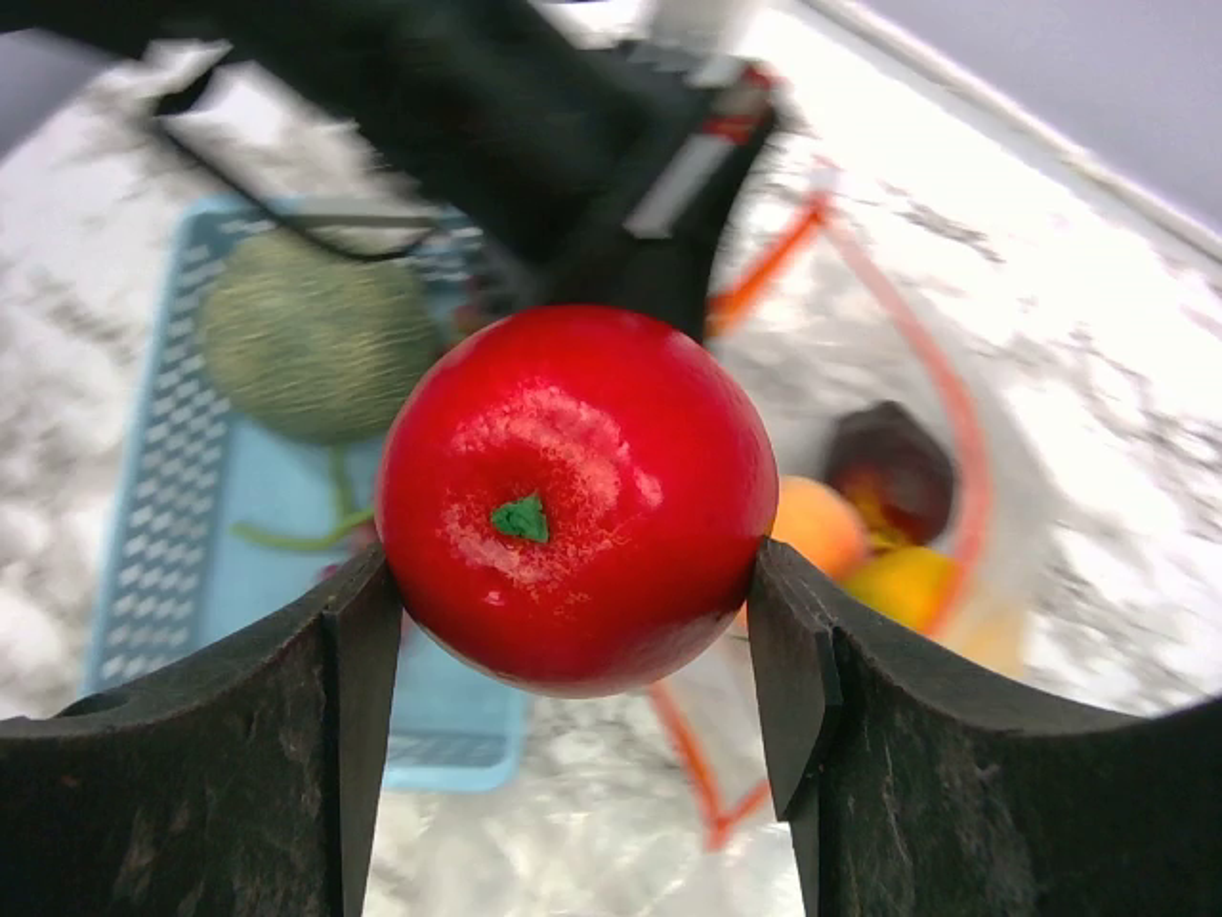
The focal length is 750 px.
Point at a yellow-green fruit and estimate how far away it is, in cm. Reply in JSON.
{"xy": [316, 342], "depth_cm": 35.5}
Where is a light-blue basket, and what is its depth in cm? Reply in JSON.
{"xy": [184, 583], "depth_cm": 41.3}
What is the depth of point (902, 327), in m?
0.474
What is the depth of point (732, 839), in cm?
40.2
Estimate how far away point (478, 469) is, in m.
0.121
